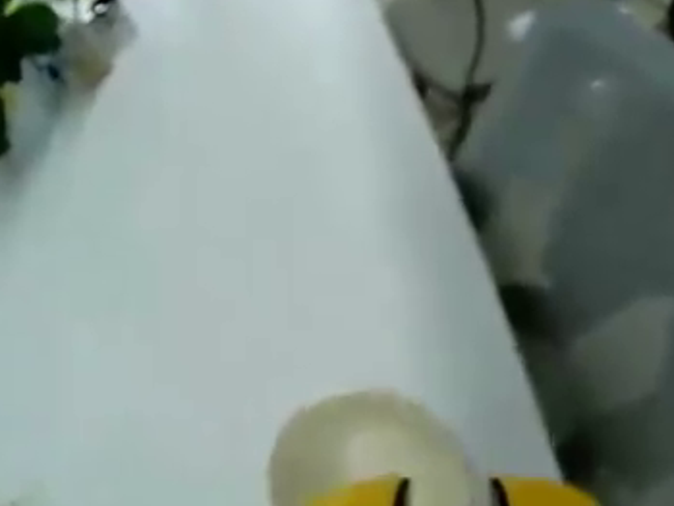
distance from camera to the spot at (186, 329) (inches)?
11.6 in
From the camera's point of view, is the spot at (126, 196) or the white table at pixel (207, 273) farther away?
The spot at (126, 196)
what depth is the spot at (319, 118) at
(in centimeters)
34.9 cm
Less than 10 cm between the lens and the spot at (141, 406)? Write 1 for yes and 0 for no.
0
